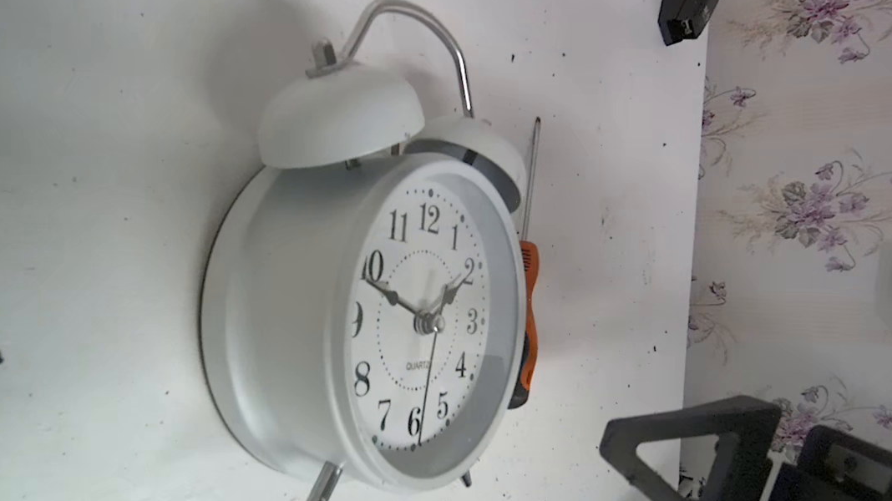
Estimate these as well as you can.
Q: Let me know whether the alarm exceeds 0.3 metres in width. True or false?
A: False
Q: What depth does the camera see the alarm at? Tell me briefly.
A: About 0.147 metres.
